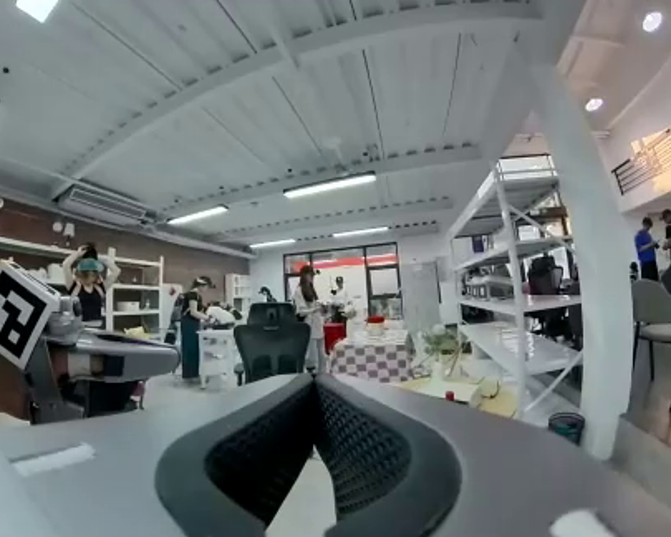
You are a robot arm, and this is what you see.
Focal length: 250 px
1. Compared with the spot at pixel (189, 27), is the spot at pixel (130, 267) closer to the camera? Yes or no?
no
2. Please tell me the depth of the yellow table located at (482, 398) as seen from the camera.
3.2 feet
3. Between the spot at pixel (327, 52) and the spot at pixel (453, 57), how far is it?
3.4 feet
4. Quick one: the spot at pixel (327, 52) or the spot at pixel (436, 116), which is farther out from the camera?
the spot at pixel (436, 116)
5. Measure the yellow table located at (482, 398) to the spot at pixel (347, 342), straight line.
4.5 feet
6. between the spot at pixel (284, 184) and the spot at pixel (347, 342) which is further from camera
the spot at pixel (284, 184)
7. How far away does the spot at pixel (453, 57) sit from the point where this was shot?
4.9 feet
